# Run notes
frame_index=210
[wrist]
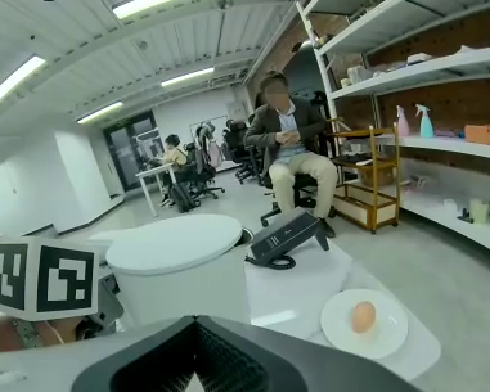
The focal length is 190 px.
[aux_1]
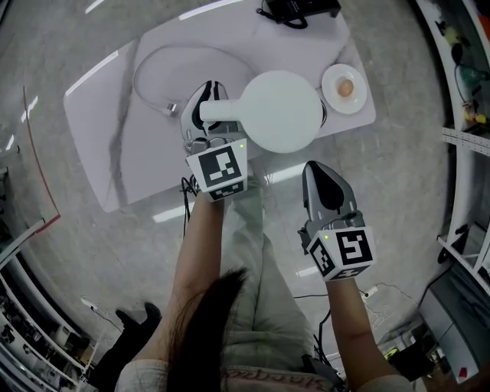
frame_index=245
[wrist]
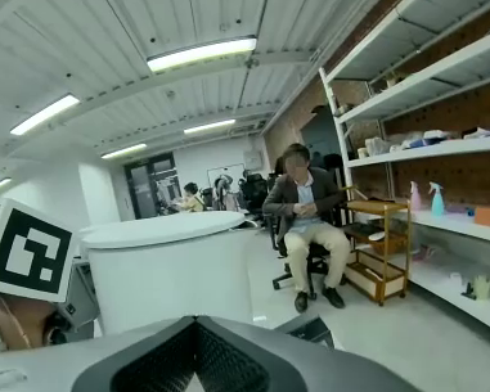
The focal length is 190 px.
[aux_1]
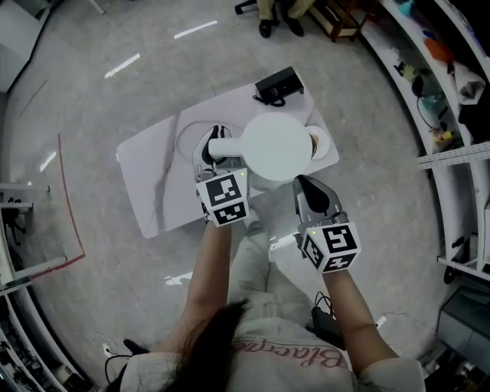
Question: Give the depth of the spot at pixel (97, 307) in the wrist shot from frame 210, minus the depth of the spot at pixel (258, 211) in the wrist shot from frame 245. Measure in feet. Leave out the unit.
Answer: -12.2

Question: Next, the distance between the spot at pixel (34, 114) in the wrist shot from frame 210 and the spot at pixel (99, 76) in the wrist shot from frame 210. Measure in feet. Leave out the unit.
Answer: 5.6

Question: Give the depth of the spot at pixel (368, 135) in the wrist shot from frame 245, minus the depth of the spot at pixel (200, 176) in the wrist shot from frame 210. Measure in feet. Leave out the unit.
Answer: -2.9

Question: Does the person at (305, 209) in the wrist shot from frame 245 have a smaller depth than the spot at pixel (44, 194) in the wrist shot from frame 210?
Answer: Yes.

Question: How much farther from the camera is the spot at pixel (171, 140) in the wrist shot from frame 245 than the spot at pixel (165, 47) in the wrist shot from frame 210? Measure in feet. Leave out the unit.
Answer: 5.9

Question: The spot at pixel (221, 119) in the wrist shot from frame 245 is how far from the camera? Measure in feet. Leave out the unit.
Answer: 14.8

